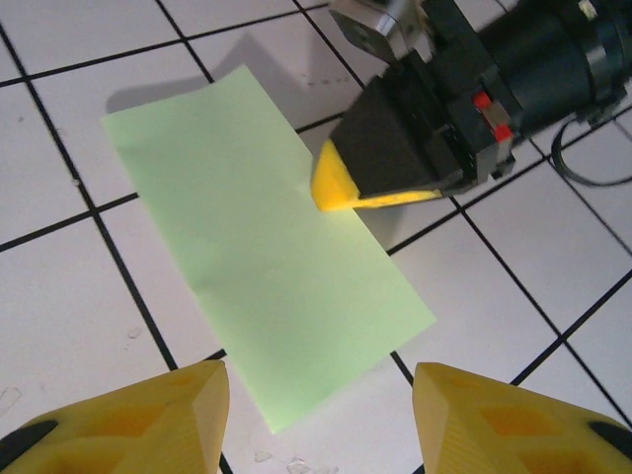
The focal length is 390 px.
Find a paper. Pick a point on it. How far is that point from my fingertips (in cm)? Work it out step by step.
Where the fingertips would meet: pixel (320, 381), depth ≈ 9.4 cm
Paper: pixel (303, 298), depth ≈ 21.3 cm
Ahead = object depth - fingertip depth = 21.3 - 9.4 = 11.9 cm
Right of the fingertips ≈ -0.7 cm
Down from the fingertips ≈ -0.2 cm
Total distance = √(ahead² + right² + down²) = √(11.9² + (-0.7)² + (-0.2)²) = 11.9 cm
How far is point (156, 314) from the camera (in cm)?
19.4
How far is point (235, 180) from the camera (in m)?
0.234
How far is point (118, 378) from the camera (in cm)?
17.9
